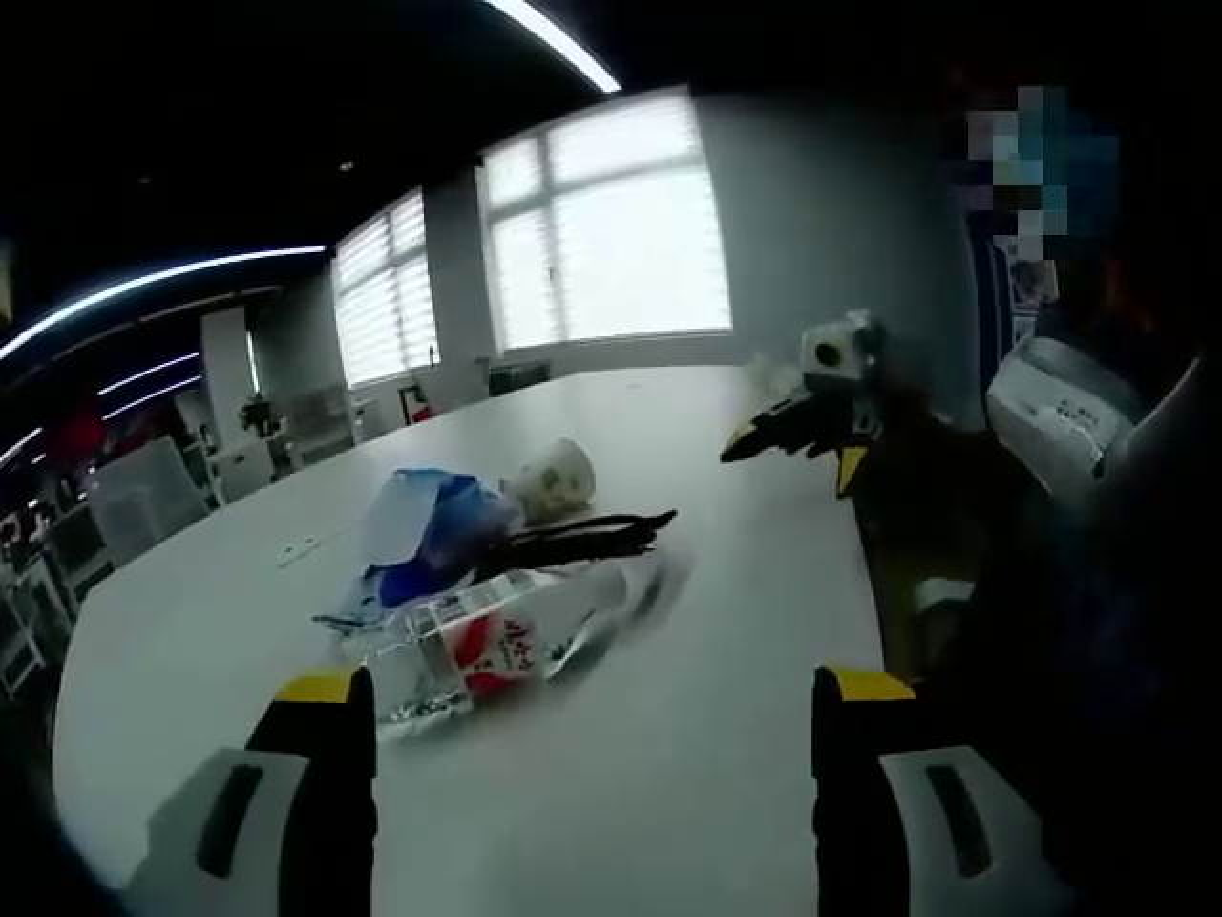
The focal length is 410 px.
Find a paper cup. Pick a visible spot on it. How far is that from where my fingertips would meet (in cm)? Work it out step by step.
Where the fingertips would meet: at (599, 641), depth ≈ 12.4 cm
Paper cup: at (554, 486), depth ≈ 40.6 cm
Forward = object depth - fingertip depth = 40.6 - 12.4 = 28.2 cm
Right of the fingertips ≈ -5.0 cm
Down from the fingertips ≈ -5.0 cm
Total distance = √(forward² + right² + down²) = √(28.2² + (-5.0)² + (-5.0)²) = 29.1 cm
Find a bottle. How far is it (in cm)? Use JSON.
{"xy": [451, 650], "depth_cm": 17.8}
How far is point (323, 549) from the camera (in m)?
0.40
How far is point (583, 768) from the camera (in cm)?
15.5
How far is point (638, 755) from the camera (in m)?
0.16
